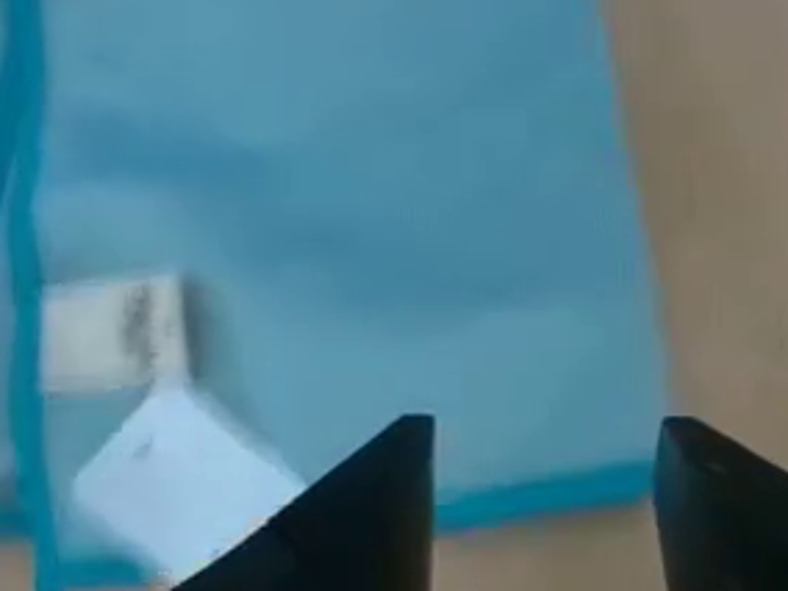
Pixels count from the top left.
Before the grasp: does the white label at pixel <112, 320> fit within a 2.5 cm grip aperture? Return a boolean.
=> False
Can you estimate how far the white label at pixel <112, 320> is from the blank white card tag at pixel <178, 486>?
=> 4.7 cm
